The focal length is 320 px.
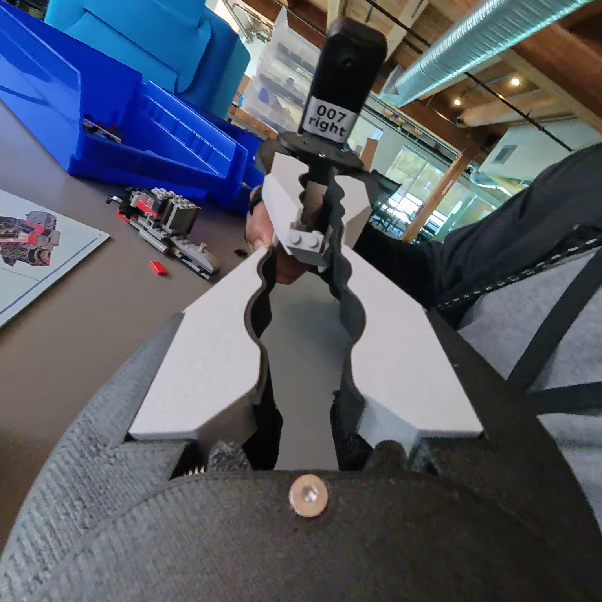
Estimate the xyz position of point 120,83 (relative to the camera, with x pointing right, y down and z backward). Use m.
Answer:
(-0.313, -0.381, -0.535)

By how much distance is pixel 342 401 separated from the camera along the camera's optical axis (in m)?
0.080

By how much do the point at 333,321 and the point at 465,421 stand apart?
0.329m

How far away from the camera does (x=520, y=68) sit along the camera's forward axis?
10.763ft

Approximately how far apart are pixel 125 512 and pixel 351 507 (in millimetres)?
35

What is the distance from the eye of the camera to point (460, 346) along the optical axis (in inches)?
3.27

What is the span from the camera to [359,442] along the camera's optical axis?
23.1cm

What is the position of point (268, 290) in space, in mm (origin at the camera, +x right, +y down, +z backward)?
(-12, -5, -118)

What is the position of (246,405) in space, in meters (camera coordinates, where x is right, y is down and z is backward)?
(-0.012, 0.022, -0.071)

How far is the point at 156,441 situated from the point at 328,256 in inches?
4.39

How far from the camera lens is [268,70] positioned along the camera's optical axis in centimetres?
158.9

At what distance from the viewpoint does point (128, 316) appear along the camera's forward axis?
223mm

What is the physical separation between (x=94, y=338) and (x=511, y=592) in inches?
8.40

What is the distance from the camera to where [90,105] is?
52.2cm

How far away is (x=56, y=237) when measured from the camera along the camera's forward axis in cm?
24.6

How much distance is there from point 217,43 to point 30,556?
2.550 ft

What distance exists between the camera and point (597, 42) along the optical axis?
291.0 cm

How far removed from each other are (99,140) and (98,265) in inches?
6.44
